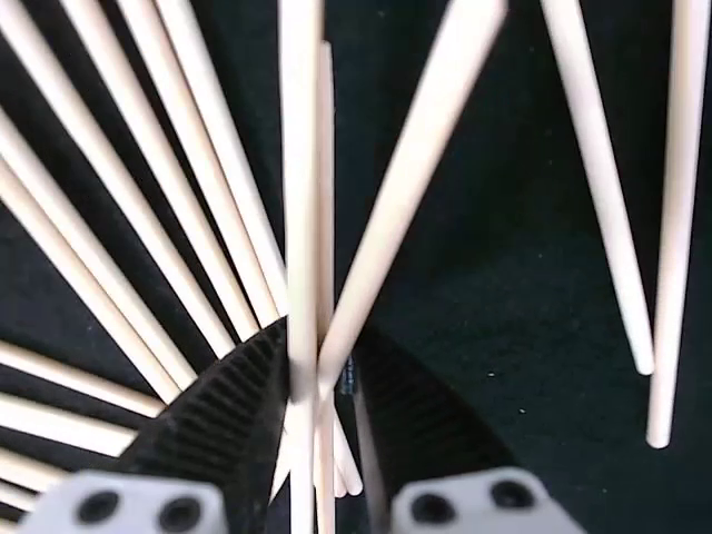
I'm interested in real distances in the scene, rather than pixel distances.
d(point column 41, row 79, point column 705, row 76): 14 centimetres
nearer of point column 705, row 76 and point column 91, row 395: Point column 705, row 76
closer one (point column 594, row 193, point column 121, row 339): Point column 594, row 193
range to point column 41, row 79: 11 centimetres
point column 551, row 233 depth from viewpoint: 12 centimetres
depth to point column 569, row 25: 10 centimetres
